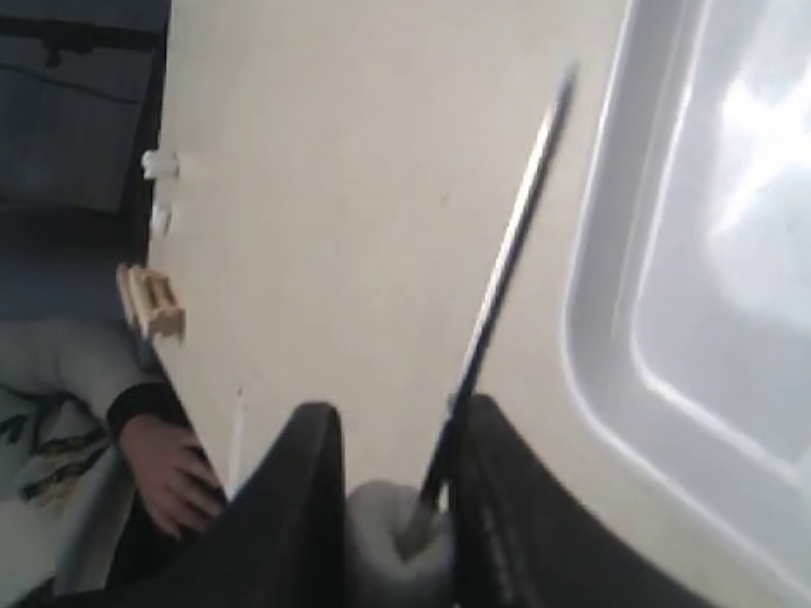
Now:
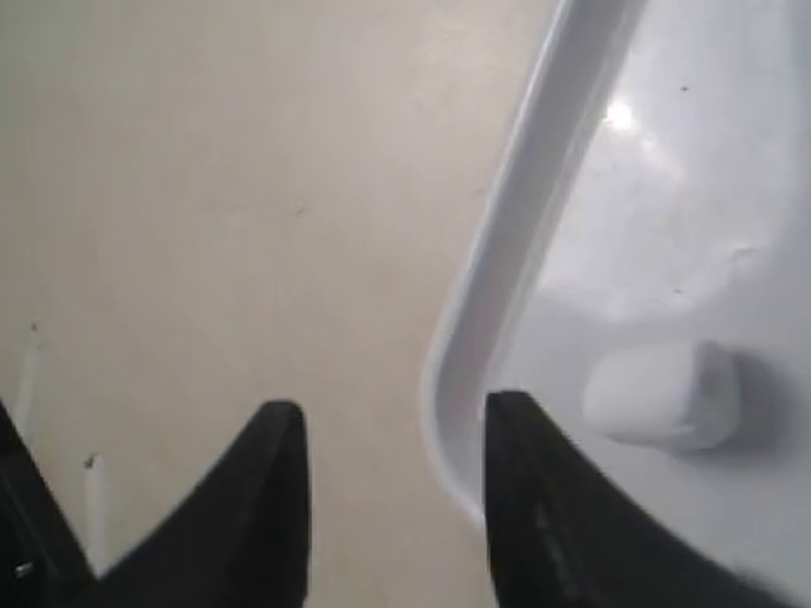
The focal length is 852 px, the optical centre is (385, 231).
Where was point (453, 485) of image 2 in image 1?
[599, 419]
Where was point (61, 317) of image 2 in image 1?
[261, 374]
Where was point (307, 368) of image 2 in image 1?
[463, 352]
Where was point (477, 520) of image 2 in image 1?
[628, 452]
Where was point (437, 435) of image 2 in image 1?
[580, 370]
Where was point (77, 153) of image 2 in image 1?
[271, 218]
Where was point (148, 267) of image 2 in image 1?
[327, 301]
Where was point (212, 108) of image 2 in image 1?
[372, 133]
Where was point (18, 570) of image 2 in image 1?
out of view
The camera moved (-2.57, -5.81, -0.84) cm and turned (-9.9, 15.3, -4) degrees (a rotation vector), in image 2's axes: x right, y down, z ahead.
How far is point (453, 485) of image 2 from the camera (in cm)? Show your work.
Same point in image 1: (599, 419)
Lens distortion: small
Without the rotation = (599, 419) rotated by (9.9, -15.3, 4) degrees = (357, 271)
Parallax in y = 271 - 485 = -214 px
Pixels from centre = 271 - 231 = 40 px
Depth = (focal length * move down - pixels from centre * move ahead) / parallax = (852 * (-5.81) - 40 * (-0.84)) / (-214) = (-4950.12 - (-33.6)) / (-214) = -4916.52 / (-214) = 23.0 cm
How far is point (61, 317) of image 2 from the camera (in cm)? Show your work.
Same point in image 1: (261, 374)
Lens distortion: small
Without the rotation = (261, 374) rotated by (9.9, -15.3, 4) degrees = (11, 212)
Parallax in y = 212 - 317 = -105 px
Pixels from centre = 212 - 231 = -19 px
Depth = (focal length * move down - pixels from centre * move ahead) / parallax = (852 * (-5.81) - (-19) * (-0.84)) / (-105) = (-4950.12 - 15.96) / (-105) = -4966.08 / (-105) = 47.3 cm
